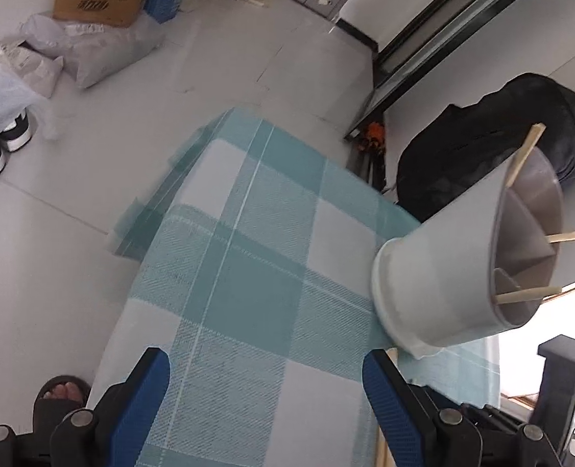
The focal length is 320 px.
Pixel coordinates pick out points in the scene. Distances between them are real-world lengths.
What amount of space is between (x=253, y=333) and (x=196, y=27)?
133.0 centimetres

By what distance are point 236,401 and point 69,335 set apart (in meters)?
0.467

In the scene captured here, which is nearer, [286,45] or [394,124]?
[394,124]

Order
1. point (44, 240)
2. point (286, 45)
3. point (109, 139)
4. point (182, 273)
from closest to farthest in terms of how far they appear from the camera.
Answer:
point (182, 273), point (44, 240), point (109, 139), point (286, 45)

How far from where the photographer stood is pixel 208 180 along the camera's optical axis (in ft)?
0.724

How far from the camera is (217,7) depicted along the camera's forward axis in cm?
124.5

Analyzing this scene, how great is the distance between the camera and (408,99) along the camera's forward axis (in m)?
1.194

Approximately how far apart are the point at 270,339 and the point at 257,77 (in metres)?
1.115

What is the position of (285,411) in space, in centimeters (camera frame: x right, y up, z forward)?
(0.0, -11.0, 17.3)

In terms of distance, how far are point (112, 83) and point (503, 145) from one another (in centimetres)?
94.9

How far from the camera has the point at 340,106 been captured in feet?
4.211

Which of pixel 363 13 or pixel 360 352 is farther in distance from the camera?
pixel 363 13

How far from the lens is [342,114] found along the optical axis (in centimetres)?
125.5

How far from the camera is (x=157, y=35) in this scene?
83.2cm

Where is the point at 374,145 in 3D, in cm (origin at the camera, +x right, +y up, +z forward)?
(32.4, 33.4, 111.4)

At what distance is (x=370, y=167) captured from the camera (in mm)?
1090

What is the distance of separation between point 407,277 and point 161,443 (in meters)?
0.199

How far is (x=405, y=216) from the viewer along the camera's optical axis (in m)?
0.347

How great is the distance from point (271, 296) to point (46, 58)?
0.922m

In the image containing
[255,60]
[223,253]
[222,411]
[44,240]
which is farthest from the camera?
[255,60]

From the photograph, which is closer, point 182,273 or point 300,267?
point 182,273

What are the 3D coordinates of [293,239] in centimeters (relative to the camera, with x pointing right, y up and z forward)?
(0.5, -0.5, 23.9)

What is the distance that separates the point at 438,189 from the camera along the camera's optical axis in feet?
1.752
